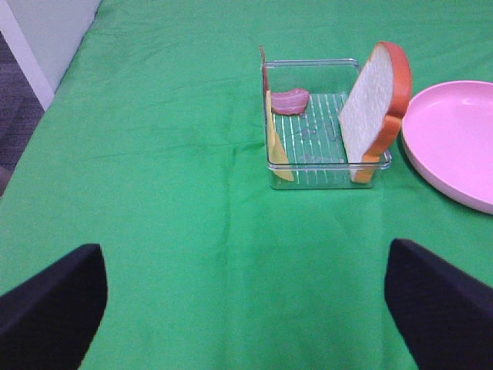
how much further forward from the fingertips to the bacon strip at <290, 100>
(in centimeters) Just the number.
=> 43.1
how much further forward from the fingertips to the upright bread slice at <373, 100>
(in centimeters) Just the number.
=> 29.9
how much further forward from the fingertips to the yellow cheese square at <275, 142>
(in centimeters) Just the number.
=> 30.2
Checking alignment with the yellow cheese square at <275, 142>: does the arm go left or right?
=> right
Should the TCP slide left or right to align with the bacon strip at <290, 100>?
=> right
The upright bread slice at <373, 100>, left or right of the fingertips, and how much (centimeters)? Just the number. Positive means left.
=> -14.1
